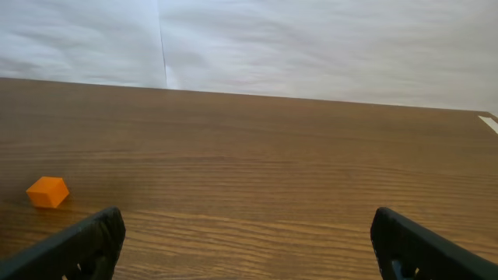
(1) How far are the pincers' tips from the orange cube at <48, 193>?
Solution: about 31.1 centimeters
